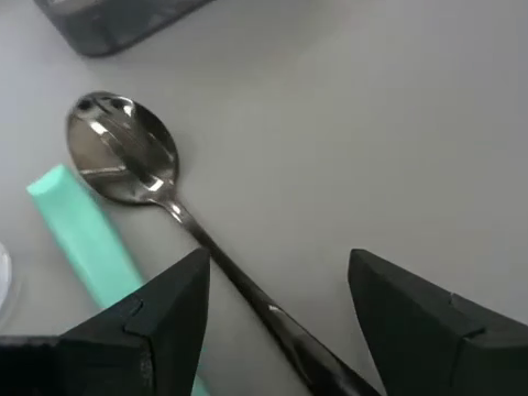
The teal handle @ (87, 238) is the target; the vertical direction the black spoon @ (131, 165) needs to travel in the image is down.
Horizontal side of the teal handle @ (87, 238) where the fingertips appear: right
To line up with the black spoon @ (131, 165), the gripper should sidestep left.
